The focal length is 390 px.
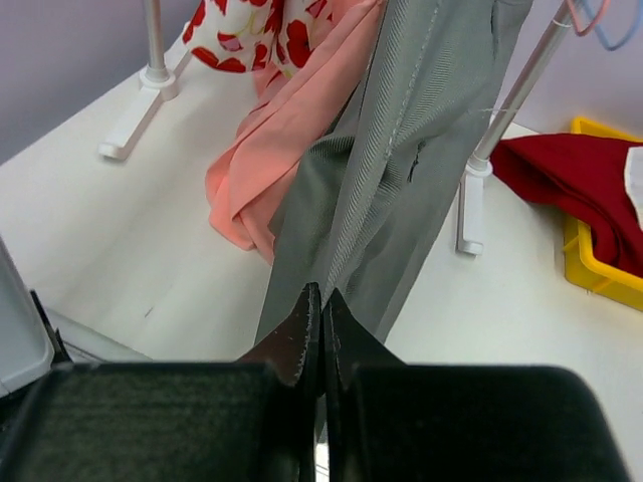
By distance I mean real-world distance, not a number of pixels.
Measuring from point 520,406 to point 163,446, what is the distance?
29 millimetres

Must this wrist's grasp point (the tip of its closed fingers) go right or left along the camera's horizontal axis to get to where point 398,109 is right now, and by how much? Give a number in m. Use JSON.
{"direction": "right", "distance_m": 0.026}

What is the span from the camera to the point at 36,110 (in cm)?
55.5

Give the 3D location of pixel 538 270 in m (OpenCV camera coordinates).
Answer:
(0.310, 0.037, 0.570)

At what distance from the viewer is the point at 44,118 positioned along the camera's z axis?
0.566m

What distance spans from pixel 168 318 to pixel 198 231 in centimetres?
12.0

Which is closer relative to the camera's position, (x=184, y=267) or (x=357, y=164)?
(x=357, y=164)

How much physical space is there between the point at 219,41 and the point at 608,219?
22.12 inches

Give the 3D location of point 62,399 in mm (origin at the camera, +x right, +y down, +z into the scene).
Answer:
(-22, 13, 32)

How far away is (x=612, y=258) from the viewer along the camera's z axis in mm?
553

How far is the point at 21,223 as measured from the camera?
455 mm

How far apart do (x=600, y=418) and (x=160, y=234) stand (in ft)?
1.656

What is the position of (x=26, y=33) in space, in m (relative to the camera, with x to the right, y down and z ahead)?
(-0.385, -0.273, 0.502)

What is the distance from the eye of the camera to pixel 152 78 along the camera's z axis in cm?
60.7

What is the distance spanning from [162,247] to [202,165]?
149 millimetres

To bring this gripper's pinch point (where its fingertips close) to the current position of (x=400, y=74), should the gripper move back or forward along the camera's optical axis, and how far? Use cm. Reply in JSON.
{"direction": "back", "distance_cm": 2.1}

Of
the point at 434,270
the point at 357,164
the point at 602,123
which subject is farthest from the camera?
the point at 602,123

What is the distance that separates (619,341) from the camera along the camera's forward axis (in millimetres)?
523

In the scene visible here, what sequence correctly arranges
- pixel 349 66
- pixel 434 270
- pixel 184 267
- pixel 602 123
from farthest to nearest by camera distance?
pixel 602 123
pixel 434 270
pixel 184 267
pixel 349 66

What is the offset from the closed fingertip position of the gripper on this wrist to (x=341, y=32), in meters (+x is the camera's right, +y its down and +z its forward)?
(0.016, -0.208, 0.198)

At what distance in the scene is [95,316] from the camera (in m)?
0.410

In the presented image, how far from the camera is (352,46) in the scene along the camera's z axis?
35.7 centimetres

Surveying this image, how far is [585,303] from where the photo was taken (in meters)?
0.550

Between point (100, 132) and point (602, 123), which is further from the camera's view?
point (602, 123)

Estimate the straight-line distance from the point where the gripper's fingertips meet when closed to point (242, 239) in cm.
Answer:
35.5

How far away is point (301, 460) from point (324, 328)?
4.0 centimetres

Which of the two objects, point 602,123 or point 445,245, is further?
point 602,123
